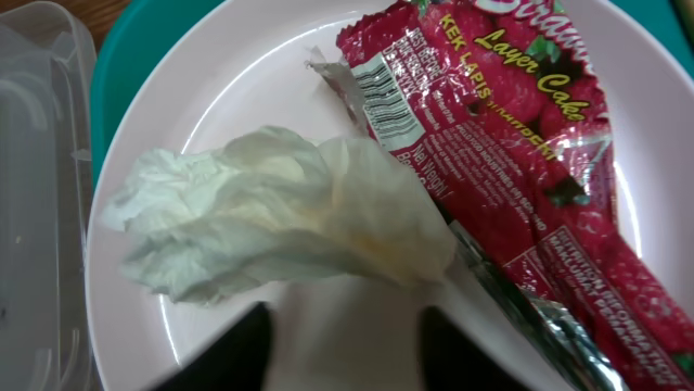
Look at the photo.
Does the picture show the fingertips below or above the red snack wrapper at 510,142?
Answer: below
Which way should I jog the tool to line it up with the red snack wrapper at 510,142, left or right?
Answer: right
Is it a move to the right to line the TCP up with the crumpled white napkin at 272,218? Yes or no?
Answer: no
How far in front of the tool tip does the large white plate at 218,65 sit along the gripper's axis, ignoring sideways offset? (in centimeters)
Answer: approximately 5.9 centimeters
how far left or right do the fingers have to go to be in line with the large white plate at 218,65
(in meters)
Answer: 0.044 meters left
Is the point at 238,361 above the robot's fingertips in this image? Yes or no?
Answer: no
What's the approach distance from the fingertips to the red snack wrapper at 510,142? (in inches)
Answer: approximately 0.7 inches
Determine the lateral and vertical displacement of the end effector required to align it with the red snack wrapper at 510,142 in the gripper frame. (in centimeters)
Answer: 4.3 centimeters right, 4.5 centimeters up
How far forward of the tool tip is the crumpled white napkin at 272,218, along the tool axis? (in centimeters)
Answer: approximately 2.0 centimeters
